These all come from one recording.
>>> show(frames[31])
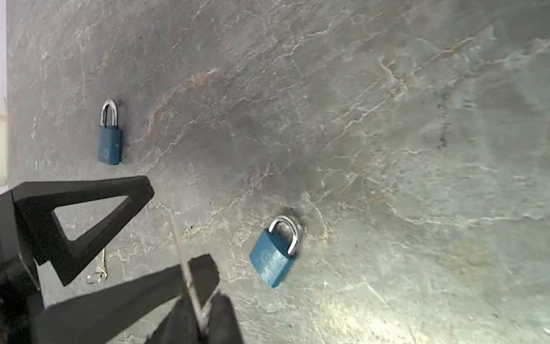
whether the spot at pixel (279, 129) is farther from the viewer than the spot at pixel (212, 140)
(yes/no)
No
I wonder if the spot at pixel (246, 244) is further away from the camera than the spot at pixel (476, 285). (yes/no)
Yes
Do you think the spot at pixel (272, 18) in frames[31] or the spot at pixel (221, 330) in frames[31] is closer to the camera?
Going with the spot at pixel (221, 330) in frames[31].
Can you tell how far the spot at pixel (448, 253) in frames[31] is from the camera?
I'd say 21.3 cm.
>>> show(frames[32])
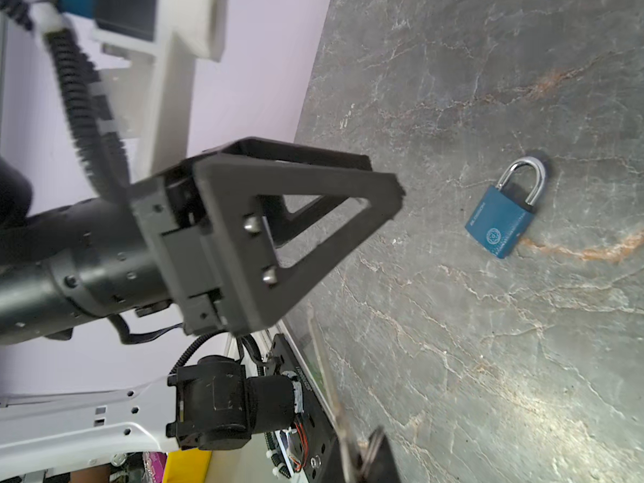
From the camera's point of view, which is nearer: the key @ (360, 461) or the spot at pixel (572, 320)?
The key @ (360, 461).
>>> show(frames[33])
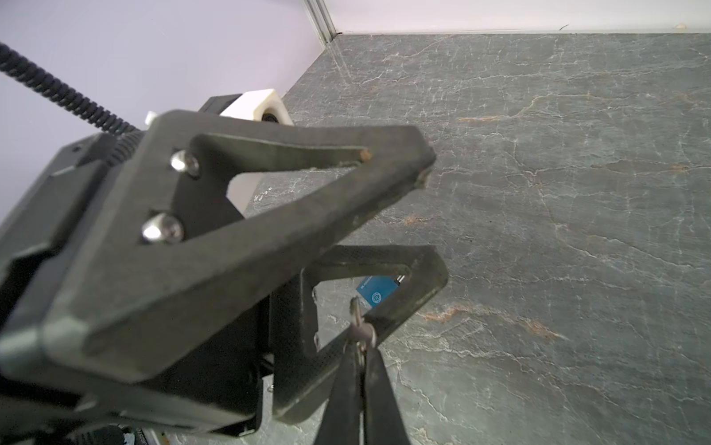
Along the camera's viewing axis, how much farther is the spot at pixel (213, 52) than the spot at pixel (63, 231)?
It's 49.7 cm deeper.
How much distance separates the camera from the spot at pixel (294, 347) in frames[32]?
That's 51.2 cm.
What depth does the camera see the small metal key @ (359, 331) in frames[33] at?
Roughly 10.1 cm.
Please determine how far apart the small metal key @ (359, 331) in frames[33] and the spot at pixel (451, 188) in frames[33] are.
That's roughly 30.7 cm.
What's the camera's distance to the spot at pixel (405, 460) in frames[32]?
Roughly 30.0 cm from the viewpoint.
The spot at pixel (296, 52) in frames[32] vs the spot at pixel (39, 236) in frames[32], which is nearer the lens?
The spot at pixel (39, 236) in frames[32] is nearer the lens.
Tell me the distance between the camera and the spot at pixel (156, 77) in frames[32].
It's roughly 15.8 cm from the lens.
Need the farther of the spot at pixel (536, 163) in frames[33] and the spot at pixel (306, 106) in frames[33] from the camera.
The spot at pixel (306, 106) in frames[33] is more distant.
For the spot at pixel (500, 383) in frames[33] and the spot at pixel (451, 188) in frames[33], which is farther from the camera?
It's the spot at pixel (451, 188) in frames[33].
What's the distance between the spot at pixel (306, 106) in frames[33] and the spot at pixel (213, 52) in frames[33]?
The distance is about 20.4 cm.
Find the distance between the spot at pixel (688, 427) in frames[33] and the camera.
I'd say 21.3 cm.
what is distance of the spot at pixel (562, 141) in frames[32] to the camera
Roughly 21.7 cm from the viewpoint.
